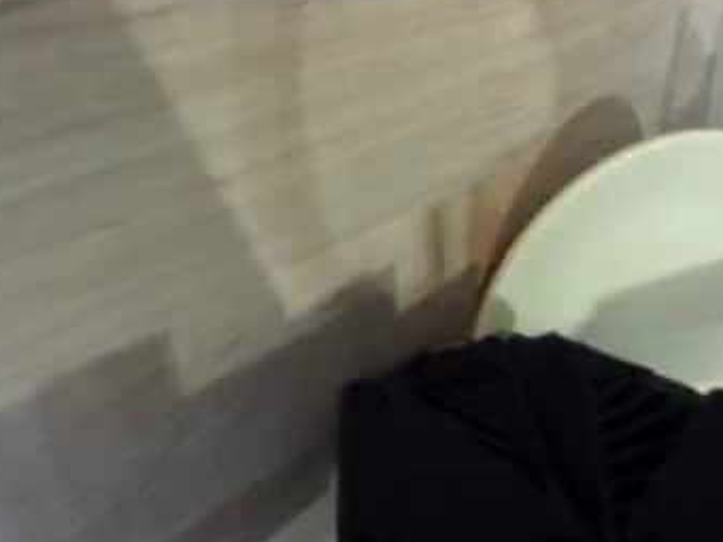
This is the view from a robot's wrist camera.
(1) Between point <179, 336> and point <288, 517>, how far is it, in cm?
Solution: 6.2 centimetres
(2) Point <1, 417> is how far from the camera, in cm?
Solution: 10.5 centimetres
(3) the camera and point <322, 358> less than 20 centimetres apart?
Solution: Yes
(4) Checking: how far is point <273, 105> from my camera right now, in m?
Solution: 0.125 metres
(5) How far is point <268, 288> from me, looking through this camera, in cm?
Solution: 13.9 centimetres
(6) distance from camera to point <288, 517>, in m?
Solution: 0.168 metres
